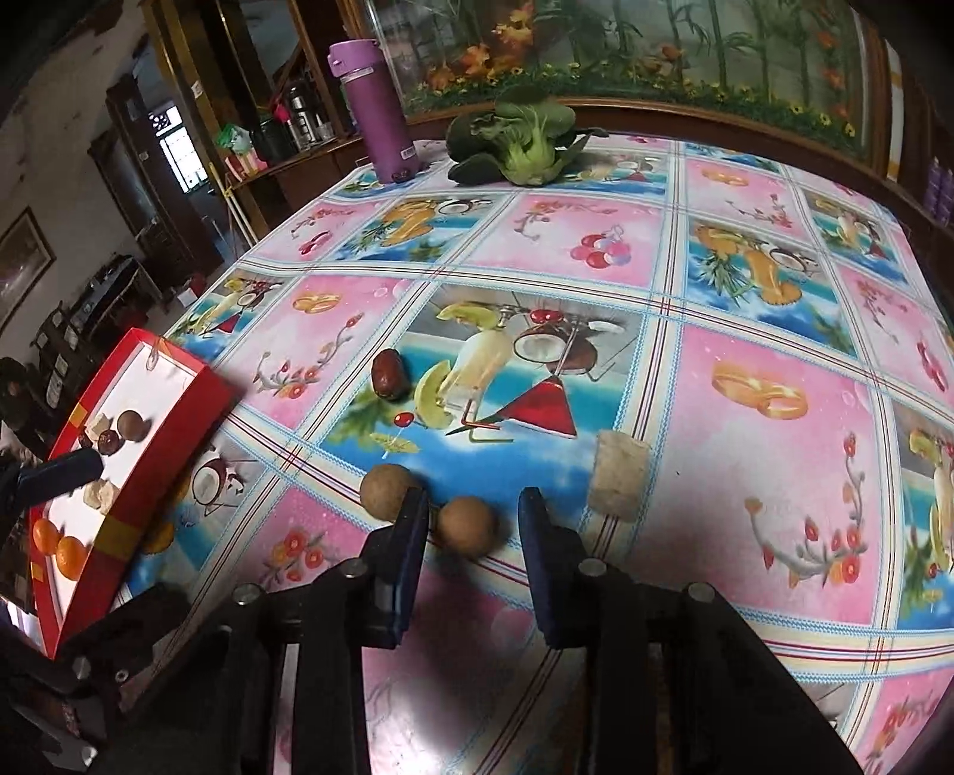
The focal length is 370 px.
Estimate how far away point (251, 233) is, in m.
1.65
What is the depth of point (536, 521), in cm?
9.8
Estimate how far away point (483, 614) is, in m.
0.11
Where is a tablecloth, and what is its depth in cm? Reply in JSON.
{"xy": [746, 477], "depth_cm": 11.0}
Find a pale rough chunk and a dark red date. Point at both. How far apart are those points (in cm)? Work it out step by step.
Pale rough chunk: at (620, 480), depth ≈ 10.2 cm
Dark red date: at (389, 373), depth ≈ 16.6 cm
Difference across the image ≈ 9.1 cm
Depth difference = 16.6 − 10.2 = 6.4 cm
Distance = √(difference across the image² + depth difference²) = √(9.1² + 6.4²) = 11.1 cm
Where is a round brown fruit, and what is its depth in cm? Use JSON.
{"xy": [468, 526], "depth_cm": 11.1}
